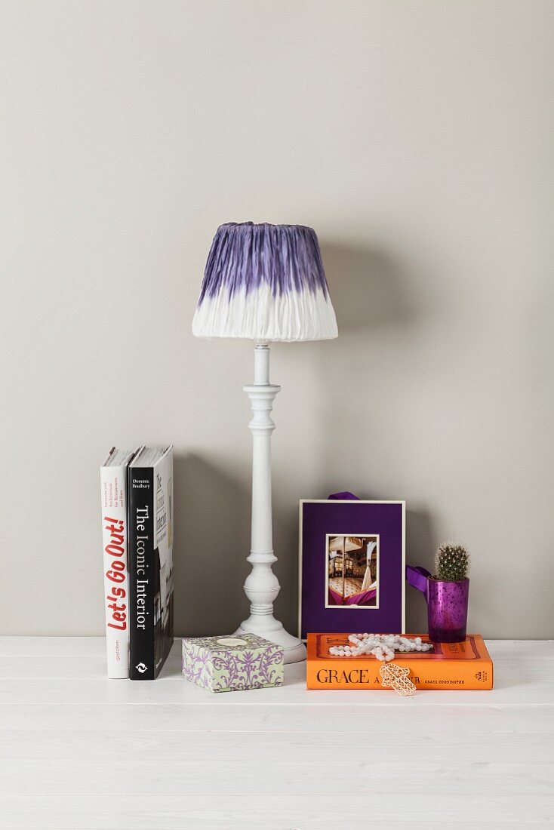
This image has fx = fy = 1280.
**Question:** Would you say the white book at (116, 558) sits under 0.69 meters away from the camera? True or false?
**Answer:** False.

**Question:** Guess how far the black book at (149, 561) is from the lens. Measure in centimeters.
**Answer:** Looks like 167.5 centimeters.

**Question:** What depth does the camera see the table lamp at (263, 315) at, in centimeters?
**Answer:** Looks like 163.7 centimeters.

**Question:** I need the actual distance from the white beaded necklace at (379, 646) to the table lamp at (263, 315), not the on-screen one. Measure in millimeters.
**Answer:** Roughly 462 millimeters in a straight line.

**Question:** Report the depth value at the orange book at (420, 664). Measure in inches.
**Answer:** 64.9 inches, roughly.

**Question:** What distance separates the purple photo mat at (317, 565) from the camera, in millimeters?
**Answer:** The camera is 1838 millimeters from the purple photo mat at (317, 565).

